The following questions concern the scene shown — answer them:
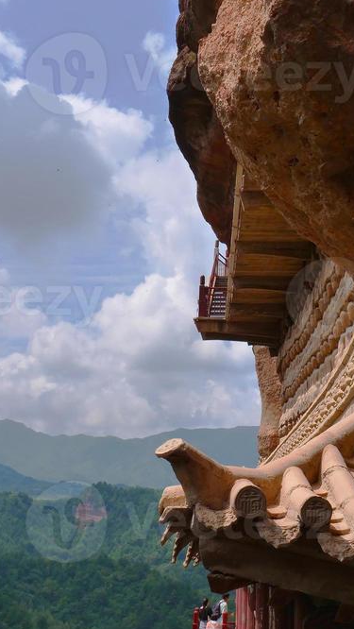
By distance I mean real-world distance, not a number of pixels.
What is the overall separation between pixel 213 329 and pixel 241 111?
9.25m

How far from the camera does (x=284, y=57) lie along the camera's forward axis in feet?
7.90

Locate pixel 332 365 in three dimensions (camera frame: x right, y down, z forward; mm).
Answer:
(1265, 417, 6988)

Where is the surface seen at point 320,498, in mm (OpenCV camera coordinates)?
(530, 678, 3181)

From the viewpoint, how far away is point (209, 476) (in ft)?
10.9

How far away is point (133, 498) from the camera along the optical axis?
68.6m

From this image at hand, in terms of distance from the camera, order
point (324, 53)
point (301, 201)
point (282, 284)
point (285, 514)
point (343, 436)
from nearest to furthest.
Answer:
1. point (324, 53)
2. point (301, 201)
3. point (285, 514)
4. point (343, 436)
5. point (282, 284)

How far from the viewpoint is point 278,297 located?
10.2 meters

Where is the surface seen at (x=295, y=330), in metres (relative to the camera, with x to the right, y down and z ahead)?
(1.29, 0.17, 9.42)

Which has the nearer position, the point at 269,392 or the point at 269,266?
the point at 269,266

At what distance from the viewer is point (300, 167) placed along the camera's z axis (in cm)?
269

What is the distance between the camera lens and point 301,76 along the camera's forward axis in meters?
2.42

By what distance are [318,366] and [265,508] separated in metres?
4.66

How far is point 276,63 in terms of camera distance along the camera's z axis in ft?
8.04

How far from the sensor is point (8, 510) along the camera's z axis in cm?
6772

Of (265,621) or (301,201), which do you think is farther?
(265,621)

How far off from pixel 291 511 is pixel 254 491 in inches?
6.7

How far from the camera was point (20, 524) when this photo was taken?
65.5 m

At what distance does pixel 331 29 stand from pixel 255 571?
6.76 ft

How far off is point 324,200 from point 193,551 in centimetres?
169

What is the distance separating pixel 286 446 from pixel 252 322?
298 centimetres

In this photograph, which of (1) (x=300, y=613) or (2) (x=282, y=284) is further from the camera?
(2) (x=282, y=284)

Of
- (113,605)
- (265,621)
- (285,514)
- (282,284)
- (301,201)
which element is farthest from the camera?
(113,605)
